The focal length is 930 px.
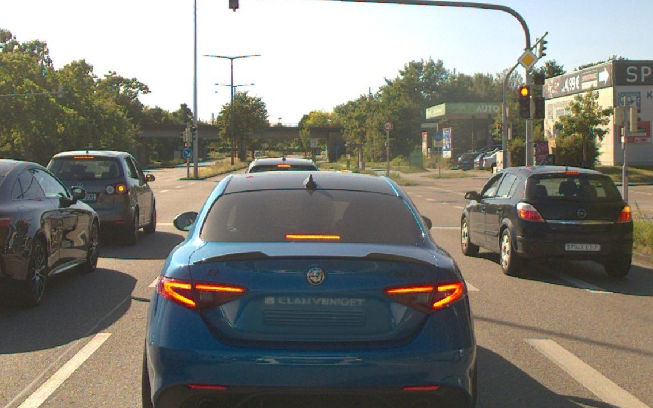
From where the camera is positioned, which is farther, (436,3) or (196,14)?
(196,14)

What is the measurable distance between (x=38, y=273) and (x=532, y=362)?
505 cm

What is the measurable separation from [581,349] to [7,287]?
17.1 feet

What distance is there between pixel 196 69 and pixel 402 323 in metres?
57.6

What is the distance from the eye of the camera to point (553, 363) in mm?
7150

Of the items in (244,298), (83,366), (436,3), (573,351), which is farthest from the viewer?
(436,3)

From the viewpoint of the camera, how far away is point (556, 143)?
56.0 m

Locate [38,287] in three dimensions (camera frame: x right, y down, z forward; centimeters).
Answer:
(-291, 80, 938)

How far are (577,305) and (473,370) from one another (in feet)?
19.2

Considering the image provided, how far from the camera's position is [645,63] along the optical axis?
55.5m

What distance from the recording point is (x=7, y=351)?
7207 mm

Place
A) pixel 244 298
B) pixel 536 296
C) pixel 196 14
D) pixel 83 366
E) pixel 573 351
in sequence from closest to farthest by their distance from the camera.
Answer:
pixel 244 298 → pixel 83 366 → pixel 573 351 → pixel 536 296 → pixel 196 14

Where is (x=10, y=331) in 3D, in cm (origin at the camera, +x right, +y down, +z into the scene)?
(-281, 108, 827)

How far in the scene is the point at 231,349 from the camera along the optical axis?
458cm

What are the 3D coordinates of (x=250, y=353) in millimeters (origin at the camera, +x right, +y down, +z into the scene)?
(-370, 692, 4570)

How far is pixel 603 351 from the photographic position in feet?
25.2

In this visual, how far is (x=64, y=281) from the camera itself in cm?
1133

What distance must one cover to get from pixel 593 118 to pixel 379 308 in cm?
5126

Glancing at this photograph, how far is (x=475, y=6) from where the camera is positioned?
24.7 meters

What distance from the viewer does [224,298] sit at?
4.68 metres

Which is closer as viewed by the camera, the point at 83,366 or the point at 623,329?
the point at 83,366

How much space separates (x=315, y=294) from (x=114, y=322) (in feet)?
14.7

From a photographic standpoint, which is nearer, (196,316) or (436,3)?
(196,316)
